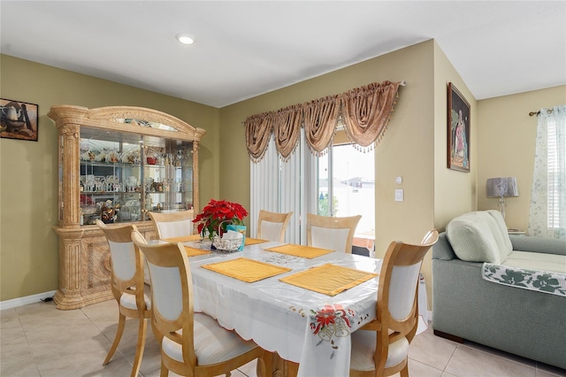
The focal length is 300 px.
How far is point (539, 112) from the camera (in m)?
3.935
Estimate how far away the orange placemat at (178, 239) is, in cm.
256.4
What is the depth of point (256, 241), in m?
2.514
